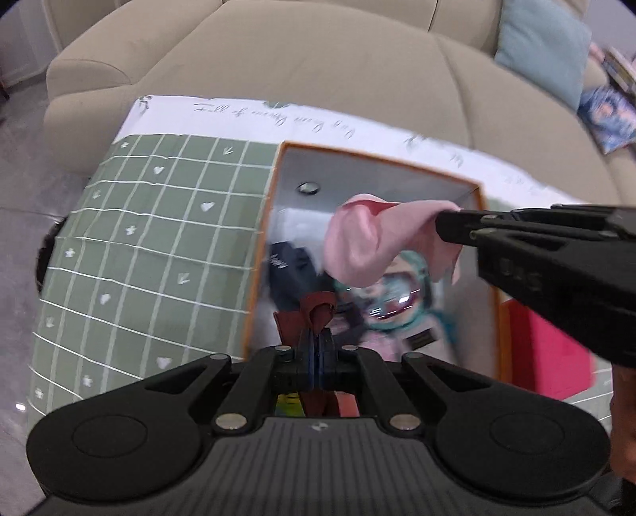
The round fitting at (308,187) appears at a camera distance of 31.0 centimeters.
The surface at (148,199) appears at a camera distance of 33.0 centimeters.
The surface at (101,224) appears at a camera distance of 30.6 centimeters.
